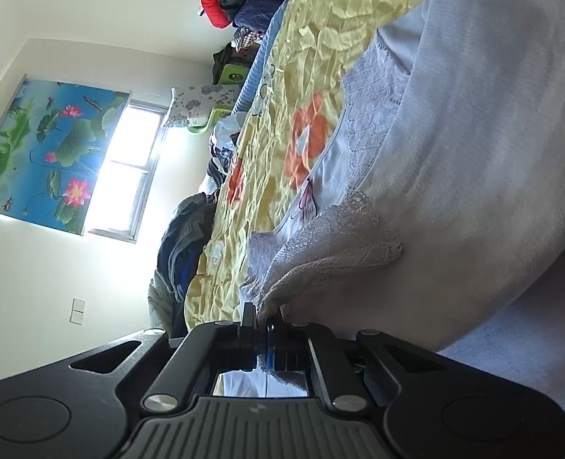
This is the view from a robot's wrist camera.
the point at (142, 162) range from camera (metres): 2.27
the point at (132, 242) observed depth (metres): 2.10
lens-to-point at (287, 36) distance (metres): 0.48
